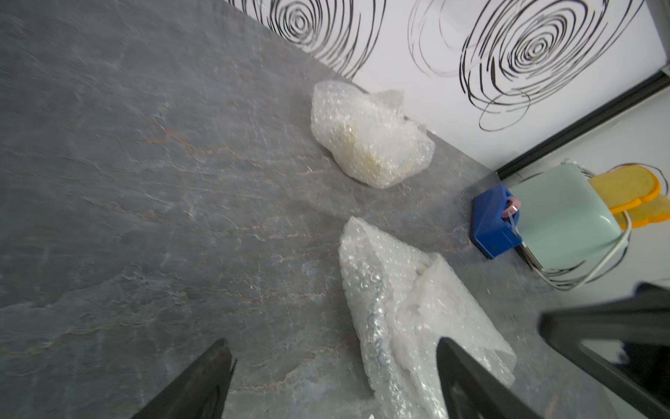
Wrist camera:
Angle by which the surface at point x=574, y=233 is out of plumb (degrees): 3 deg
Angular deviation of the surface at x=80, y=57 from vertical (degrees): 90 deg
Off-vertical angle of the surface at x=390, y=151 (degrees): 79 deg
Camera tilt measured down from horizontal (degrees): 46 deg
